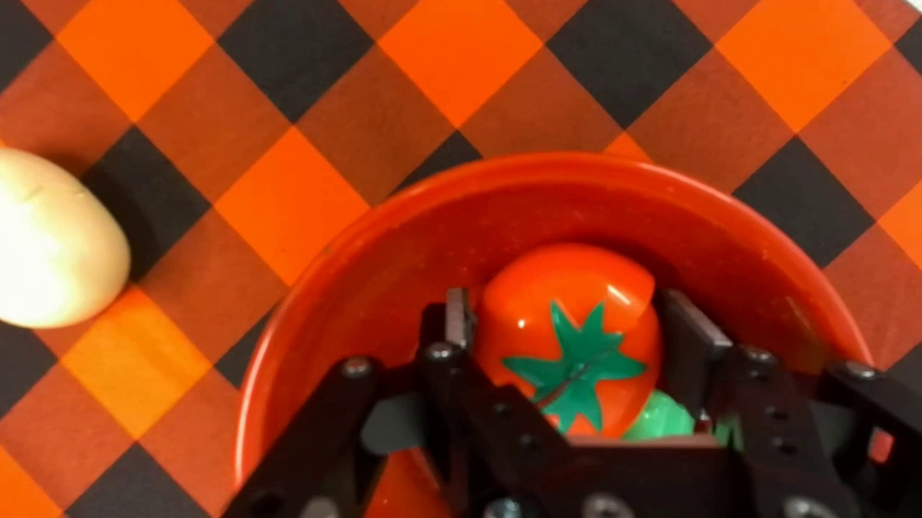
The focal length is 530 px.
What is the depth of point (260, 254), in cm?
18.5
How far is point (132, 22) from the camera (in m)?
0.18
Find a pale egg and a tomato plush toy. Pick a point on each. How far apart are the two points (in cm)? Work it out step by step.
Pale egg: at (58, 245), depth ≈ 15.4 cm
Tomato plush toy: at (569, 341), depth ≈ 14.2 cm
Offset across the image ≈ 14.8 cm
Depth offset = 15.4 - 14.2 = 1.2 cm
Total distance = sqrt(offset across the image^2 + depth offset^2) = sqrt(14.8^2 + 1.2^2) = 14.8 cm
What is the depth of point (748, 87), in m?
0.17
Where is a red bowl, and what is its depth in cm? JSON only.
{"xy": [403, 273], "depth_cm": 15.0}
